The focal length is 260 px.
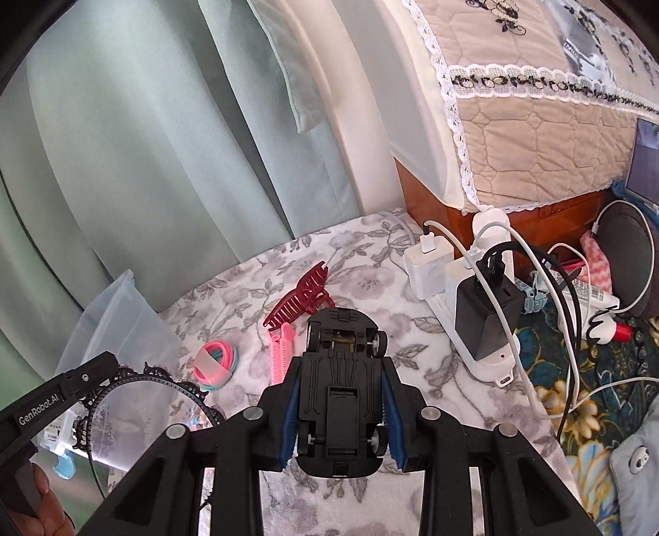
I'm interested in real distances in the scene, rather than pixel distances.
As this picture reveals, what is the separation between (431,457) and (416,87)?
273 millimetres

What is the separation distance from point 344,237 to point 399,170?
146 millimetres

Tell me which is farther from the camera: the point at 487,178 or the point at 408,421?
the point at 487,178

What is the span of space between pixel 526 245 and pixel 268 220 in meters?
0.392

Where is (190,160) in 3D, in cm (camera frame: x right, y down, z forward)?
(-20.5, -16.4, 32.5)

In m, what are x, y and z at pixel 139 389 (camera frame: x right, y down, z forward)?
(-0.269, 0.160, 0.266)

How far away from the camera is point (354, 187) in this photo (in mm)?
462

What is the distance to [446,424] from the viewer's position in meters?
0.064

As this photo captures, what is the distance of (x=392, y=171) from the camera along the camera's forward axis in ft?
1.427

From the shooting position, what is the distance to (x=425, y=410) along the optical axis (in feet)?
0.235

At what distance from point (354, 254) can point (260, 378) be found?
0.733 feet

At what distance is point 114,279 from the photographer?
41.5cm

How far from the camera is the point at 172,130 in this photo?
11.27 inches

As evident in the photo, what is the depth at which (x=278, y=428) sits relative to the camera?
0.224 feet

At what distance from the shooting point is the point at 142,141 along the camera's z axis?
30.0 cm

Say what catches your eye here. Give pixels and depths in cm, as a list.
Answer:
- floral blanket (376,293): 32.2 cm
- upturned black toy car (340,378): 9.6 cm

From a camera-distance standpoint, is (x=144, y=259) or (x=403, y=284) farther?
(x=144, y=259)

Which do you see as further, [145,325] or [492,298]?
[145,325]
